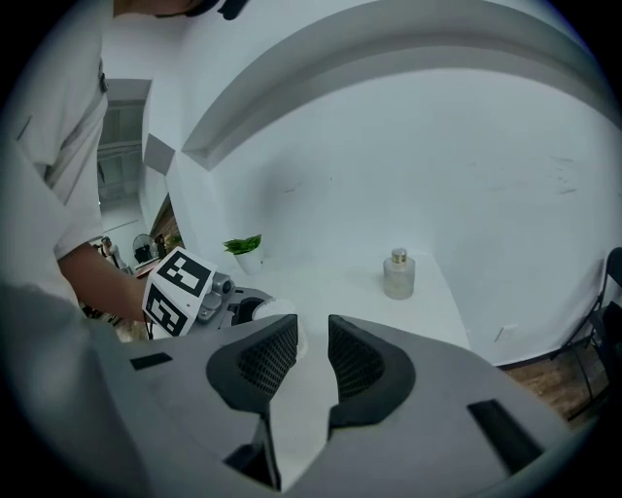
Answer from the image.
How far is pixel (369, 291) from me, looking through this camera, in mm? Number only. 336
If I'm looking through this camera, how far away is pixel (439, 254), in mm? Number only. 374
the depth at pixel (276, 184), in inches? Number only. 23
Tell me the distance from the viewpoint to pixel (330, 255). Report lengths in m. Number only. 0.57
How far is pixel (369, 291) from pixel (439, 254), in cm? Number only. 27
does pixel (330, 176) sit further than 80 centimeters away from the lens no
